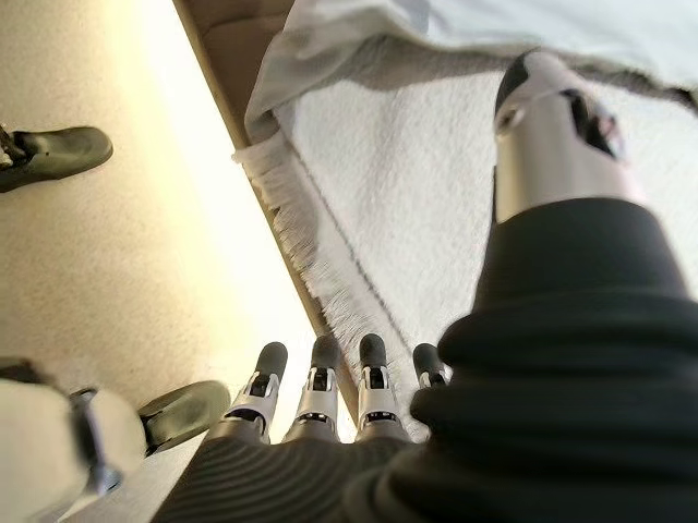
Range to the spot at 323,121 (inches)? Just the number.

12.7

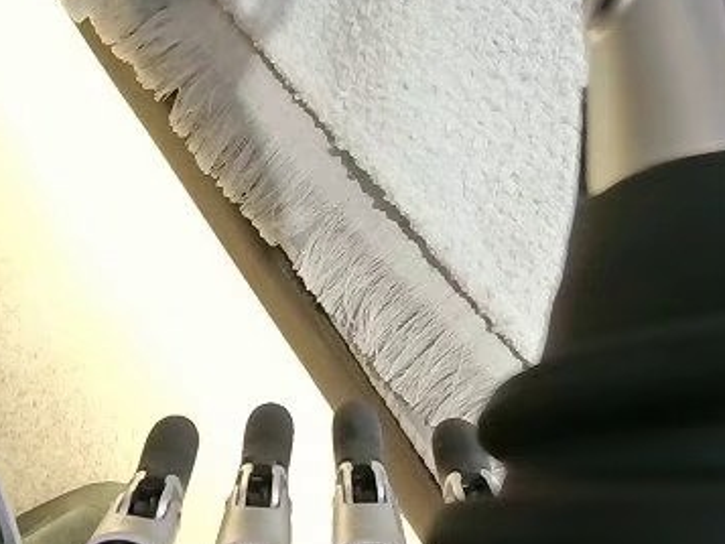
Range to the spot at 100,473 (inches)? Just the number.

16.9

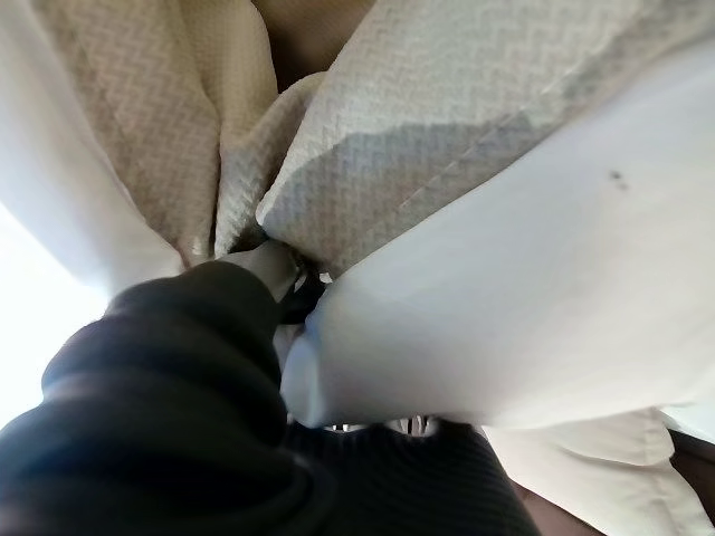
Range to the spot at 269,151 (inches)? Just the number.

3.7

